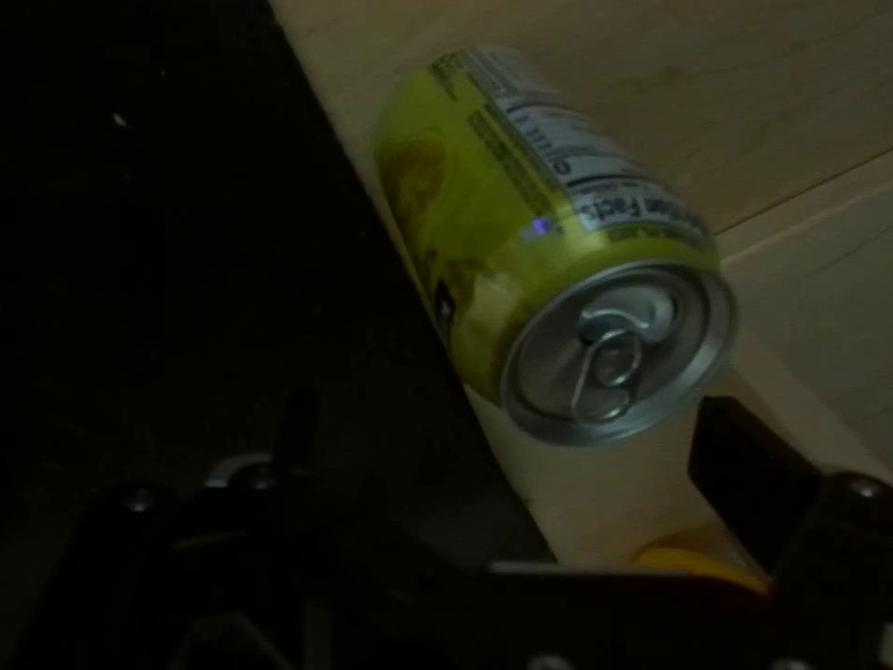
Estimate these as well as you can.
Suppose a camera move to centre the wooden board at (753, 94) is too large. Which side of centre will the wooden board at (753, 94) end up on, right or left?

left

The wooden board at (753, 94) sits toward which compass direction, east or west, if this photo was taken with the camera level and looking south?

west

